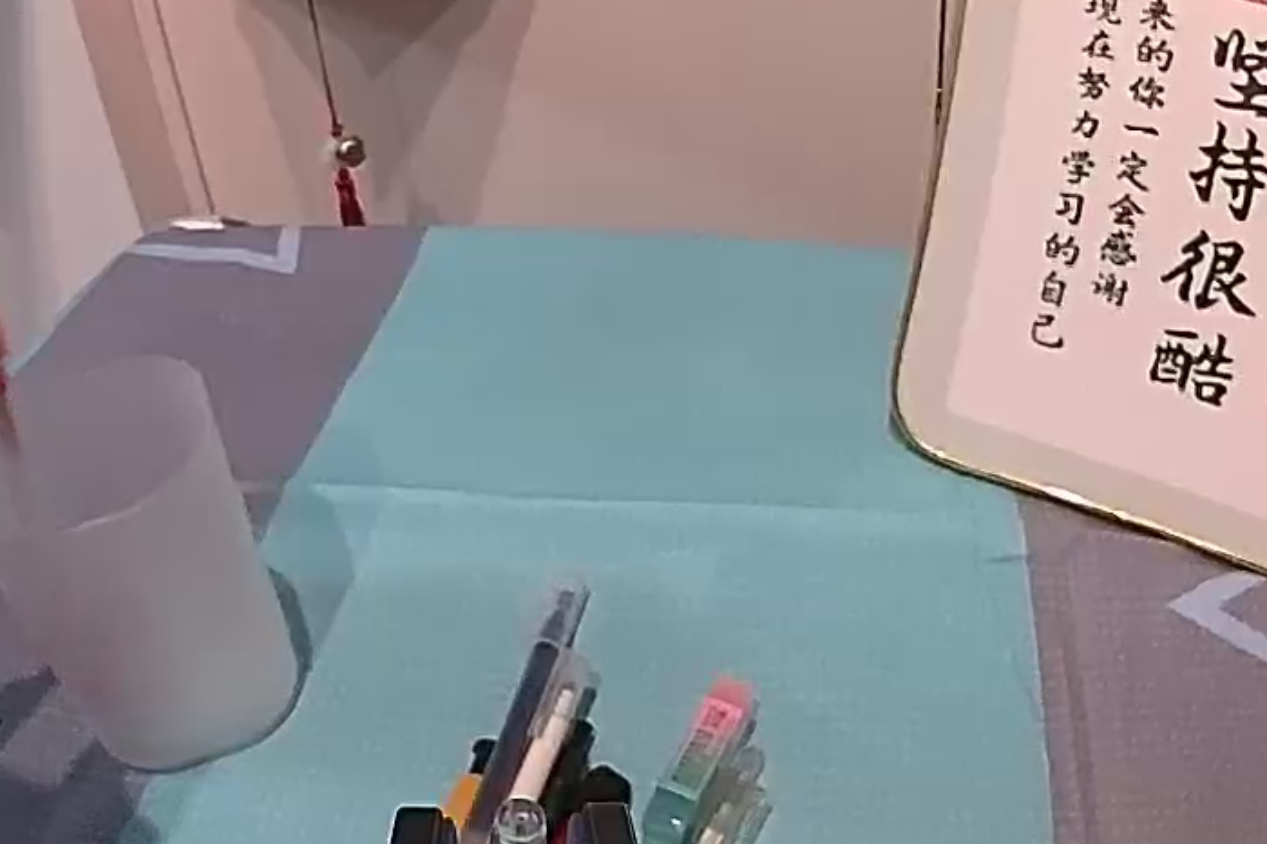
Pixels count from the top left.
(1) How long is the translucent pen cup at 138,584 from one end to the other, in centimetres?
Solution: Roughly 11.6 centimetres
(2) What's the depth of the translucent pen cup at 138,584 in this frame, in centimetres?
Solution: Roughly 26.5 centimetres
